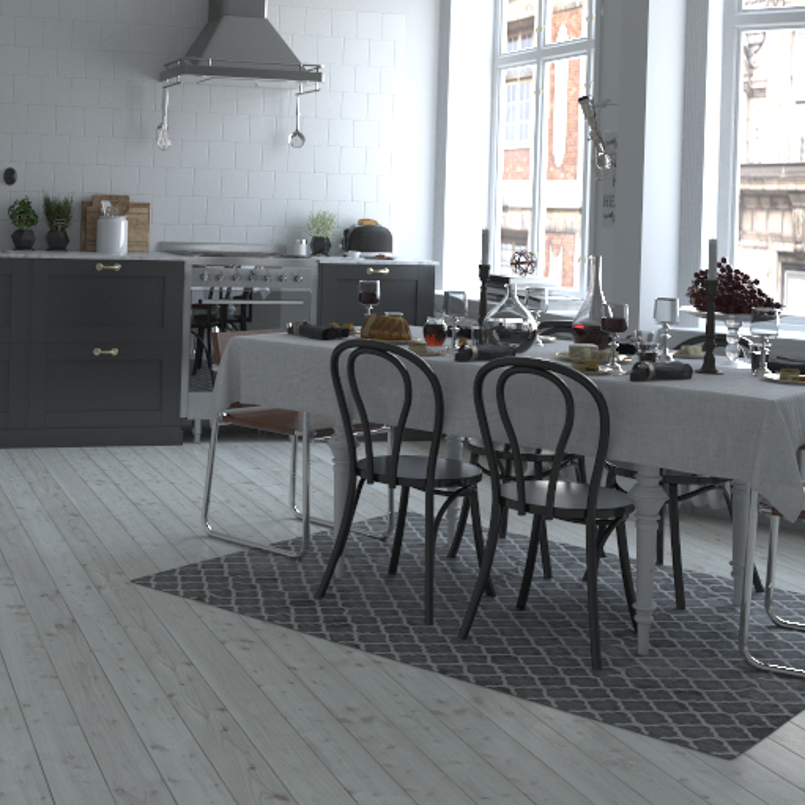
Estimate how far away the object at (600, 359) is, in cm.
475.3
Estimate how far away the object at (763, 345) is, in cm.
445.4
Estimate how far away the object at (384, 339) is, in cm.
521.3
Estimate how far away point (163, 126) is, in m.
8.10
